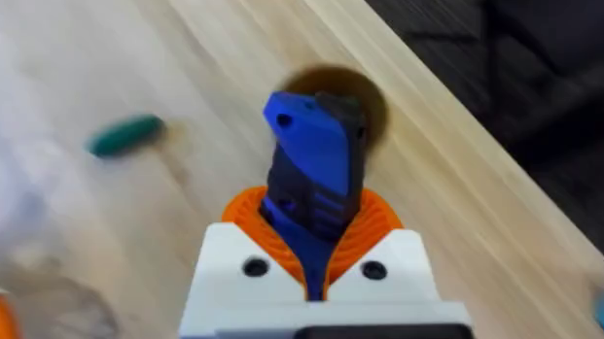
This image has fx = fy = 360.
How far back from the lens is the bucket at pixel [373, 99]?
0.428 m
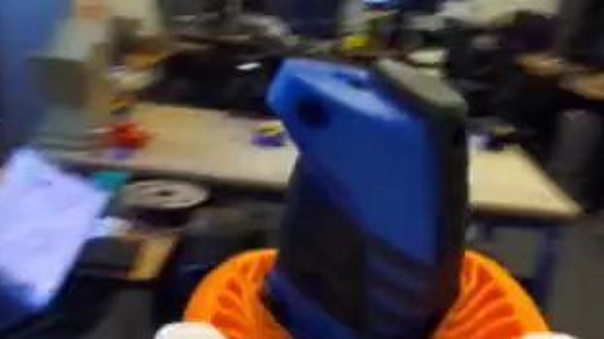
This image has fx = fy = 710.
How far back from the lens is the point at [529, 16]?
6.102 m
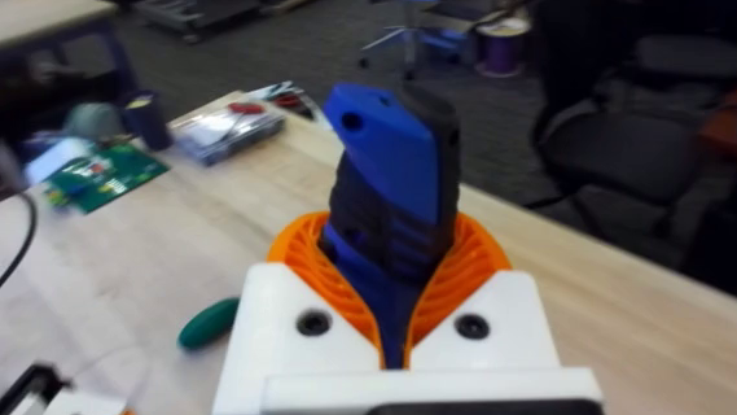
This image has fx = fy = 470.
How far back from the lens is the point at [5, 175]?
0.990 m
